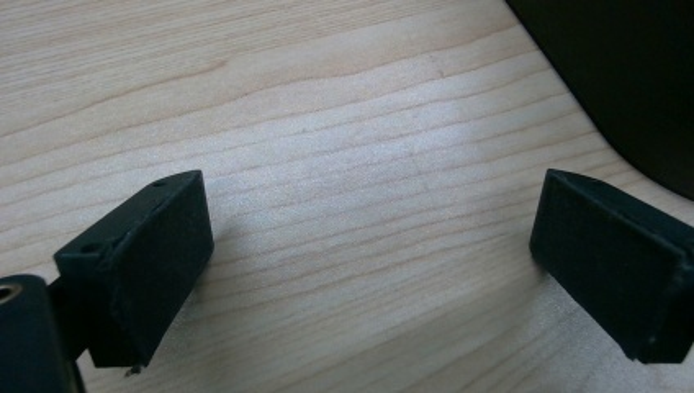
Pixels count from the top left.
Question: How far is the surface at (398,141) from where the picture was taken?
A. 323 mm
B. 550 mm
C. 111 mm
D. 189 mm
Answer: C

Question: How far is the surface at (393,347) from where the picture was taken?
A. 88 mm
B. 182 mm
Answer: A

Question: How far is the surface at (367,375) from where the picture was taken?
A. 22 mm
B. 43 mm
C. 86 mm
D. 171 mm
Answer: C

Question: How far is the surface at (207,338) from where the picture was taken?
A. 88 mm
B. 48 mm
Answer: A

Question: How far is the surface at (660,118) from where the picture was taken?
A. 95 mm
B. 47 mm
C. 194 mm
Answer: A

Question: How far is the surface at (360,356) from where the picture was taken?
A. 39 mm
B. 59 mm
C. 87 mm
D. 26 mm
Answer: C

